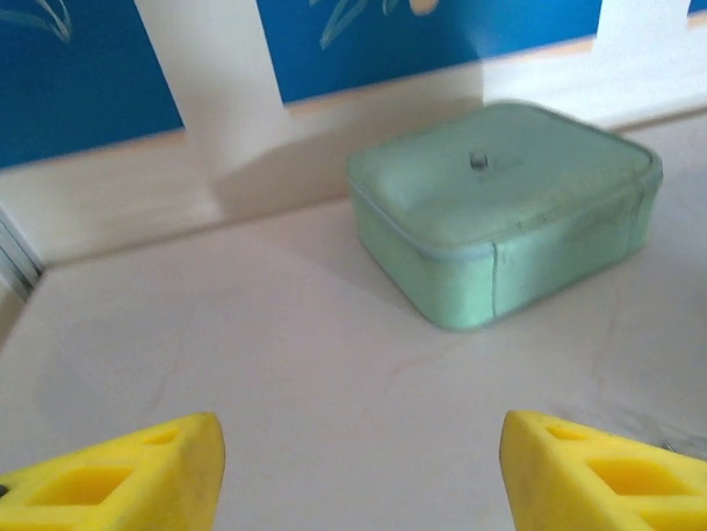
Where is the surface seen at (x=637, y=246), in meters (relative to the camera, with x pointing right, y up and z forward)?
(0.277, 0.018, 0.441)

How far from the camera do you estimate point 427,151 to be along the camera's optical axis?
487 mm

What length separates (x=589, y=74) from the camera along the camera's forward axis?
0.616 m

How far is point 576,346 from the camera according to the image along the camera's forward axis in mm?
374

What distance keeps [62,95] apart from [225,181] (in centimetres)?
20.4

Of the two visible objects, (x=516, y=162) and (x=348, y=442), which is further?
(x=516, y=162)

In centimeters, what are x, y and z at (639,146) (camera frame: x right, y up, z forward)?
(26.9, 11.2, 42.6)

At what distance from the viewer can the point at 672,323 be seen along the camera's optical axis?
37.5 cm

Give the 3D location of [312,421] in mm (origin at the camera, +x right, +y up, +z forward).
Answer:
(-32, -123, 360)

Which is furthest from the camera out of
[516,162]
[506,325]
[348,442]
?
[516,162]

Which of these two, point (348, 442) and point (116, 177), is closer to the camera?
point (348, 442)

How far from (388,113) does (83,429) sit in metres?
0.487

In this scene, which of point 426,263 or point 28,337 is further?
point 28,337

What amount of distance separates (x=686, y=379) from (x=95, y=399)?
0.491 m

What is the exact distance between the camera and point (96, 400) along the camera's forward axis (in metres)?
0.413

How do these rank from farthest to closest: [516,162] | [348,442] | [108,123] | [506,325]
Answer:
[108,123]
[516,162]
[506,325]
[348,442]

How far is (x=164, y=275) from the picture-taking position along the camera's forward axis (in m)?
0.551

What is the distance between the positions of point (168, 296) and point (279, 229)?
15.7 cm

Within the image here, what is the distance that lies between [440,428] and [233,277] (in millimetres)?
295

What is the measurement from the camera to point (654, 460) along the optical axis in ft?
0.226

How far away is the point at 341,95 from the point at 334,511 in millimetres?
465

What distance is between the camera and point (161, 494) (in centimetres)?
6.8

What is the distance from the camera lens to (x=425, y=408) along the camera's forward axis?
35.3 centimetres
